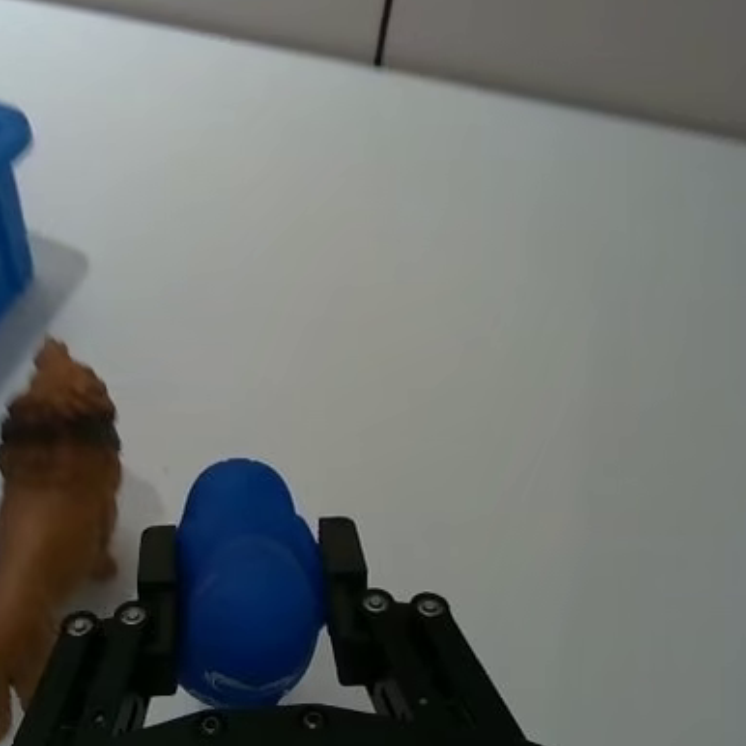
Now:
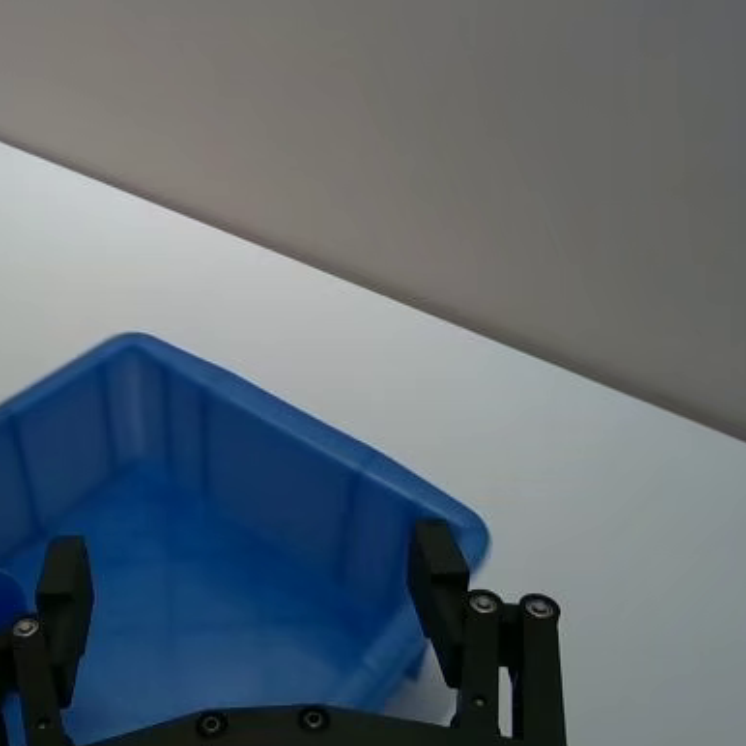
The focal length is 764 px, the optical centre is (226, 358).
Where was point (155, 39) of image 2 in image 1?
out of view
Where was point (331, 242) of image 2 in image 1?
out of view
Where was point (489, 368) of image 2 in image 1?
[105, 36]
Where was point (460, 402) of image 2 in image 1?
[76, 71]
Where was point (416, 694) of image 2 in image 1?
[29, 304]
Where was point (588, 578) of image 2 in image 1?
[189, 185]
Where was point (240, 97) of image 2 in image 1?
out of view
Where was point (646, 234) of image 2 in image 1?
out of view
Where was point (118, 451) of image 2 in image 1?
out of view
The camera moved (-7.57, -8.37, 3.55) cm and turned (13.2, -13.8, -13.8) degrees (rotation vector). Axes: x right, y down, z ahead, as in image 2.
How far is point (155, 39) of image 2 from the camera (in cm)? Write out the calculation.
In image 1: out of view, so can't triangulate
Estimated depth ≈ 52.0 cm
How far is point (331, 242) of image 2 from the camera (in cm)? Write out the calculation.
In image 1: out of view, so can't triangulate
Estimated depth ≈ 50.9 cm
